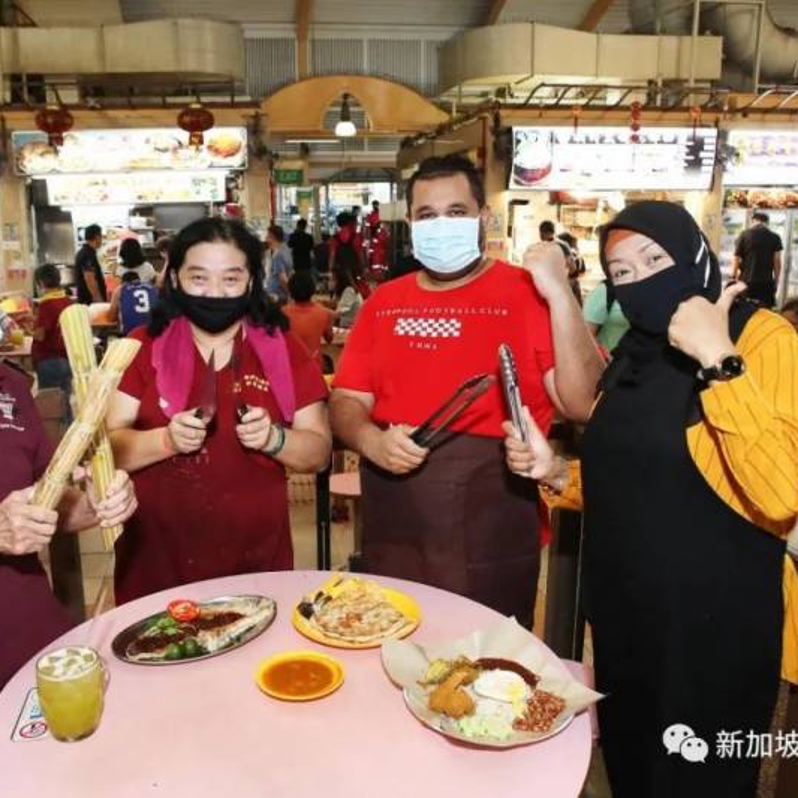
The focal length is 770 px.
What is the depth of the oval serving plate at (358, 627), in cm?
170.0
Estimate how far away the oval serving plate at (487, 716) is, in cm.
134.4
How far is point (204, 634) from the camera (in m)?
1.69
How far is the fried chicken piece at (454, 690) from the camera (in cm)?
137.6
